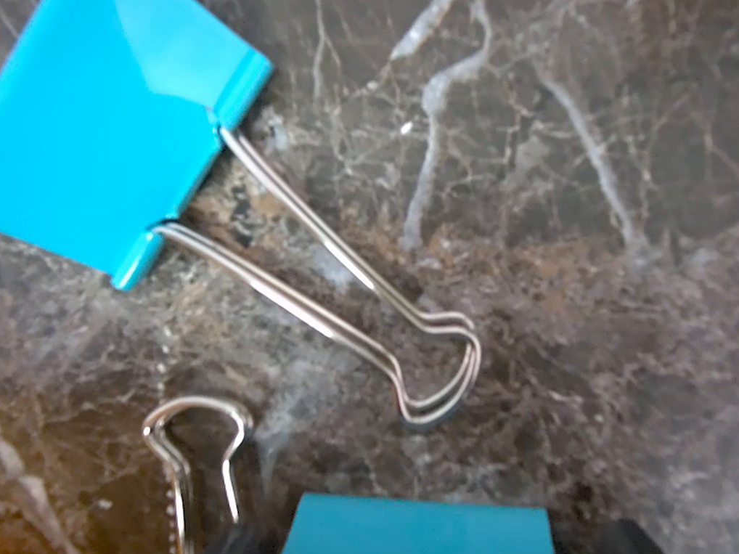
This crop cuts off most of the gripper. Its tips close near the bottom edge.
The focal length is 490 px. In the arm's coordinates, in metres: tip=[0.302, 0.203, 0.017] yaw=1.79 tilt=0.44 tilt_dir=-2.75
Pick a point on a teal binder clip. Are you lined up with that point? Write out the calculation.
Teal binder clip: at (126, 86)
Going straight down, the gripper lands at: (426, 553)
Offset right in the picture ≈ -0.051 m
Offset up in the picture ≈ 0.081 m
Picture right, in the arm's axes = (cos(yaw), sin(yaw)) = (cos(1.79), sin(1.79)) = (-0.217, 0.976)
Picture up, in the arm's axes = (-sin(yaw), cos(yaw)) = (-0.976, -0.217)
Move = offset right * picture right + offset up * picture up = -0.051 * (-0.217, 0.976) + 0.081 * (-0.976, -0.217) = (-0.068, -0.067) m
Target = tip + move = (0.302, 0.203) + (-0.068, -0.067) = (0.234, 0.136) m
Length of the move = sqrt((-0.068)^2 + (-0.067)^2) = 0.095 m
Lined up (within 0.02 m)? 0.095 >= 0.02, so no
